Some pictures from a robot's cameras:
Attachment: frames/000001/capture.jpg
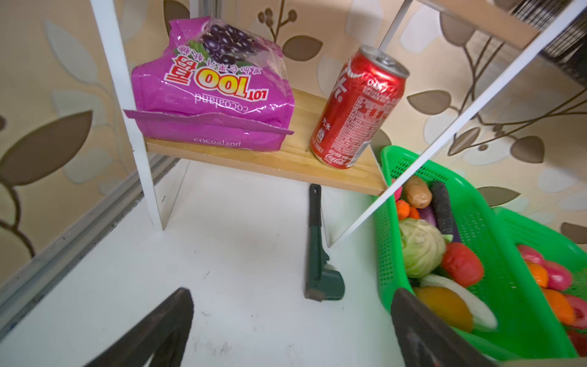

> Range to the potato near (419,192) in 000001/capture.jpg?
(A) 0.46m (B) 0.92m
A
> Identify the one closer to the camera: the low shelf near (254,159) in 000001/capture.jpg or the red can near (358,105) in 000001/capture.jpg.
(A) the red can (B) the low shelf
A
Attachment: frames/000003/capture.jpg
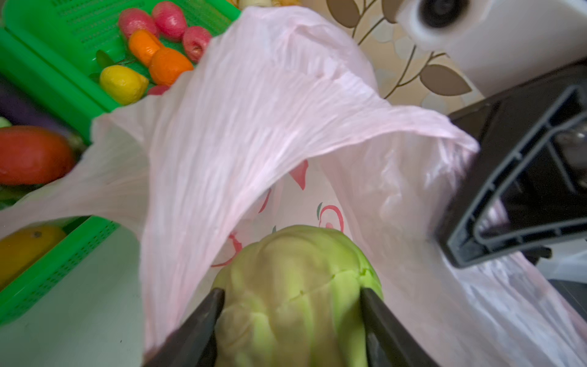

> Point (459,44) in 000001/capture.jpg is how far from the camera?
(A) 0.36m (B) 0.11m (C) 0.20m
A
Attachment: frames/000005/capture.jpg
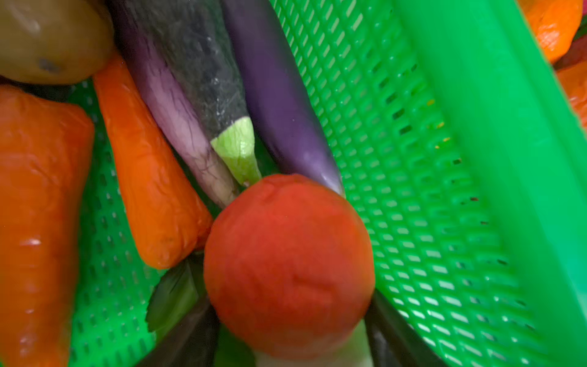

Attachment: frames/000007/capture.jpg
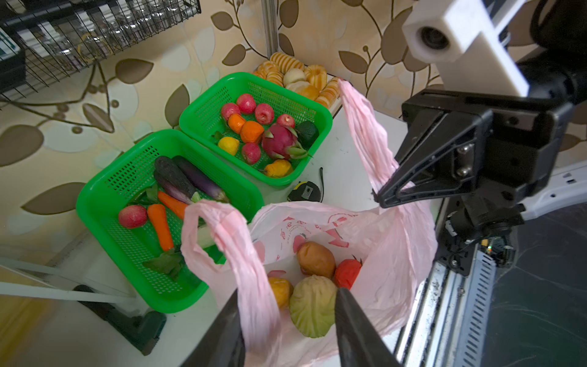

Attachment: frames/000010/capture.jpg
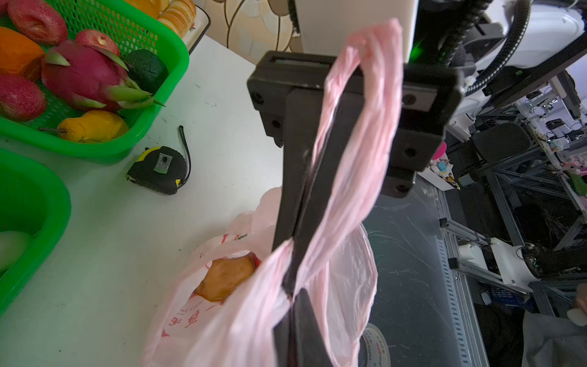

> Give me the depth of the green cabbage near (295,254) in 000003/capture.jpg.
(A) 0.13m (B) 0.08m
B
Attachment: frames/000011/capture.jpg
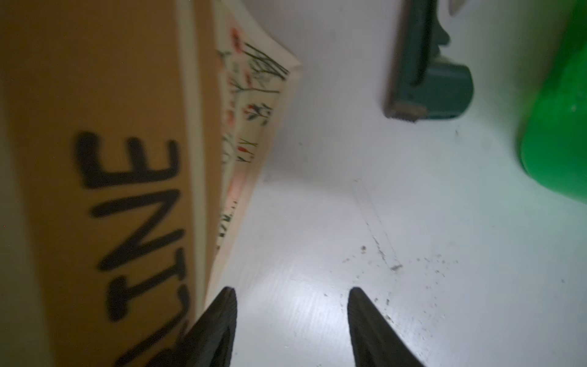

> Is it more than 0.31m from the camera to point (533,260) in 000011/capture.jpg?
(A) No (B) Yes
A
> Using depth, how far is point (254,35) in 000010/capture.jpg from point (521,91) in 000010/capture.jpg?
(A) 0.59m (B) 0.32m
A
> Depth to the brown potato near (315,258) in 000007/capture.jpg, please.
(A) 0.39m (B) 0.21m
A
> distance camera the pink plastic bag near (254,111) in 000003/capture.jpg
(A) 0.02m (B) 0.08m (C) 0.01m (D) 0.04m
B
